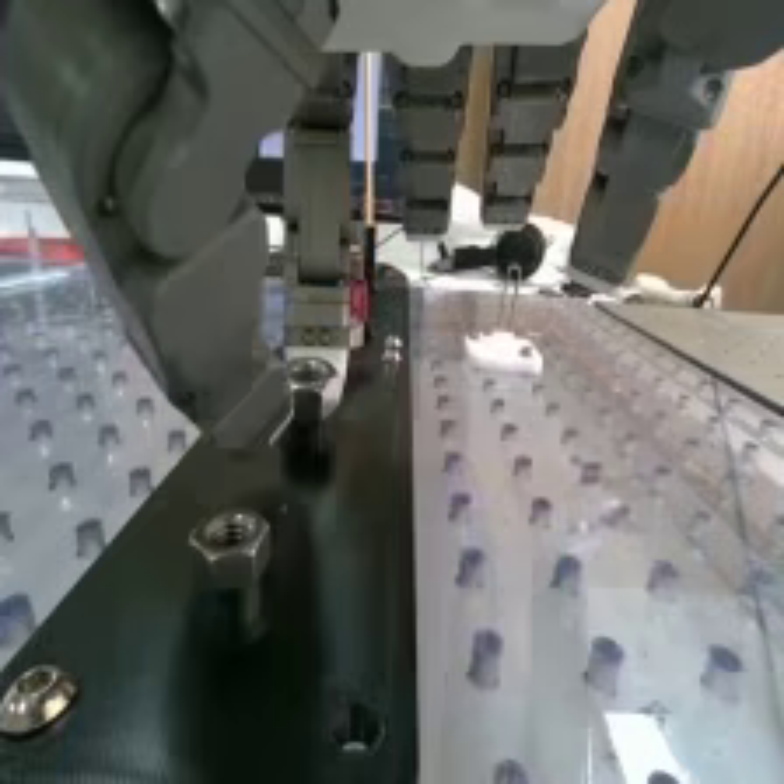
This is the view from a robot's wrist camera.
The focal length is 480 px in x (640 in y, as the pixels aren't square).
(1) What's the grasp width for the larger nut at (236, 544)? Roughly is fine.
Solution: about 13 mm
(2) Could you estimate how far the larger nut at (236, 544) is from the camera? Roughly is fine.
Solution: about 85 mm
